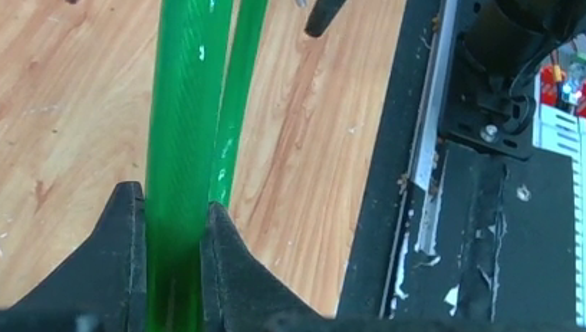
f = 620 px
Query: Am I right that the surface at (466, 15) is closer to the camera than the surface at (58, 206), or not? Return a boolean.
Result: false
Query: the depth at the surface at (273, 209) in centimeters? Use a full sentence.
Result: The z-distance from the camera to the surface at (273, 209) is 42.8 cm.
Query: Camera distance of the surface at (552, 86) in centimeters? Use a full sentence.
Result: In camera coordinates, the surface at (552, 86) has a depth of 56.2 cm.
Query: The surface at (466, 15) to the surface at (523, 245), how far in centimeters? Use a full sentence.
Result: From the surface at (466, 15) to the surface at (523, 245) it is 22.2 cm.
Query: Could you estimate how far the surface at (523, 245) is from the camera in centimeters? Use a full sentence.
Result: By my estimate, the surface at (523, 245) is 46.2 cm from the camera.
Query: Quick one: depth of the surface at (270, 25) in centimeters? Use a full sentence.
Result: In this image, the depth of the surface at (270, 25) is roughly 52.3 cm.
